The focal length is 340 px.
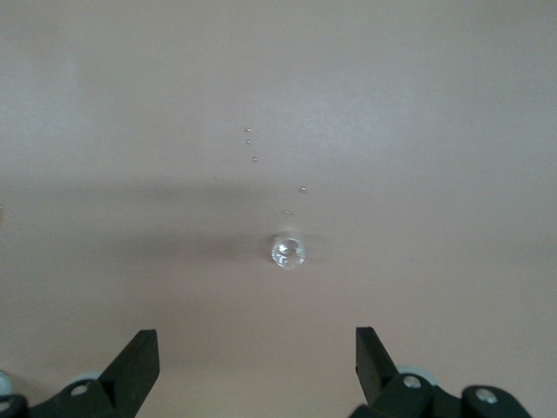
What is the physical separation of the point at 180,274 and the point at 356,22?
1.687 feet

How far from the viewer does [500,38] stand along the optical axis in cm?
54.0

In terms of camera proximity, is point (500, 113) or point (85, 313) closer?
point (500, 113)

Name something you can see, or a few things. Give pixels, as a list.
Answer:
- glass (286, 252)

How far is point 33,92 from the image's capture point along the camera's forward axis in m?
0.541

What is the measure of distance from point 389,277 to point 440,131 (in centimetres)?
26.6

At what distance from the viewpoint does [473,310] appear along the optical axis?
2.034 ft

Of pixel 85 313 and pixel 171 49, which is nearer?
pixel 171 49

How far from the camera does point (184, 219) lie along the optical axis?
581 mm

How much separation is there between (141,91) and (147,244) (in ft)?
0.843

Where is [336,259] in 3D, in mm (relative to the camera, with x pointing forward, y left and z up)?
(598, -99, -87)

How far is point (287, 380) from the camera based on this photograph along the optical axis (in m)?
0.637

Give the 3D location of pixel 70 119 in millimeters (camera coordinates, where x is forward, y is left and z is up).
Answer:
(550, 347, 149)

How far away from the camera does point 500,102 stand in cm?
55.7

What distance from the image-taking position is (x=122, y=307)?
1.993ft

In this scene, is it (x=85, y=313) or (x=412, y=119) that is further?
(x=85, y=313)

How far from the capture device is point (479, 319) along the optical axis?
623 mm

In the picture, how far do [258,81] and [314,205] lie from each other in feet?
0.733
